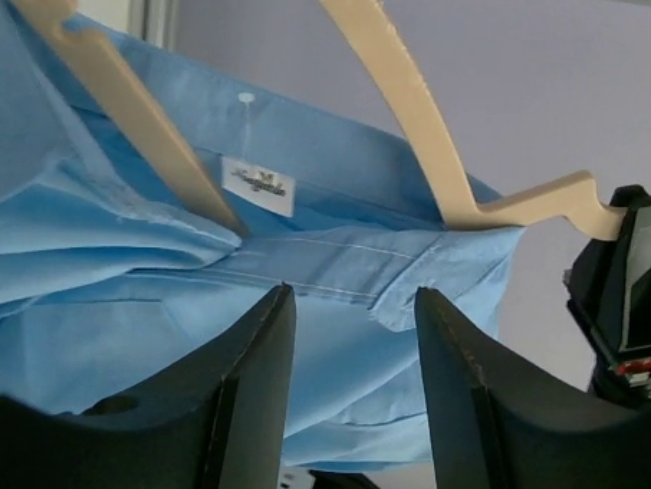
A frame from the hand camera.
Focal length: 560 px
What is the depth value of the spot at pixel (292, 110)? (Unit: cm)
21.4 centimetres
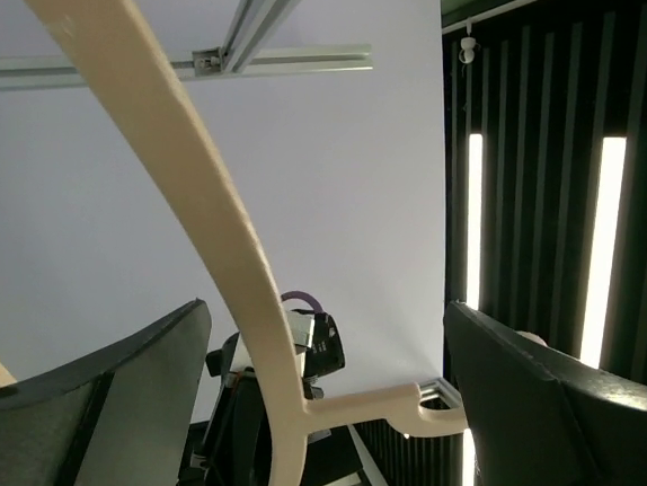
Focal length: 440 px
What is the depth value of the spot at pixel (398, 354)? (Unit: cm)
101.3 centimetres
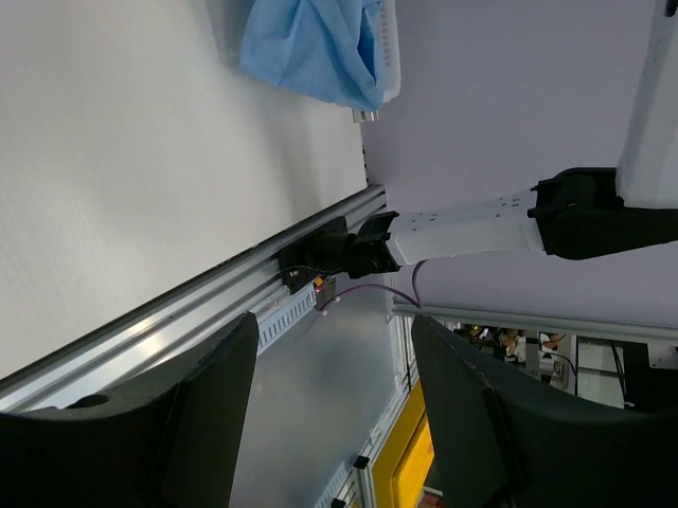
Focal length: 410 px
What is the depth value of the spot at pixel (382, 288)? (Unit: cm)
88.8 centimetres
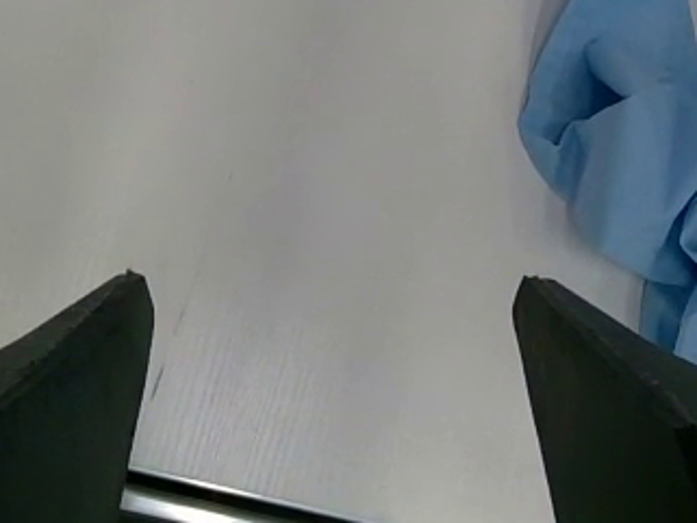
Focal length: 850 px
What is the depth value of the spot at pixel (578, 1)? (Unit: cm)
51.4 centimetres
